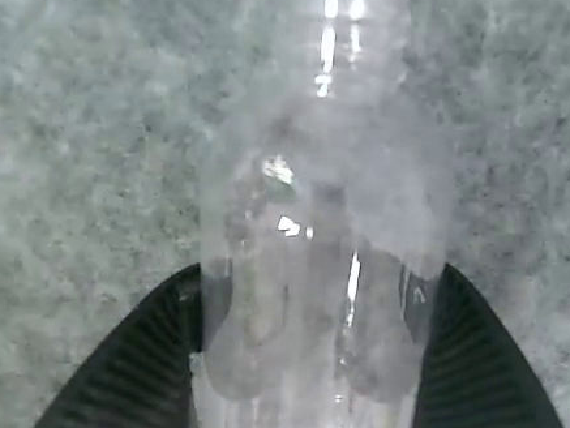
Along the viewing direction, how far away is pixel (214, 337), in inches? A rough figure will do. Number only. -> 5
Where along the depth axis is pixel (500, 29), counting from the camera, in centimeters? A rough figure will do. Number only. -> 11
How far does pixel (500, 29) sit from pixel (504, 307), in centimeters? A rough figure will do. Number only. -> 7
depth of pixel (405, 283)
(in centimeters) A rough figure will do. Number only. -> 12
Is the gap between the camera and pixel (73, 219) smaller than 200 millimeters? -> yes
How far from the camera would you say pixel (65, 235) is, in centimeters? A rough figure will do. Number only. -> 13
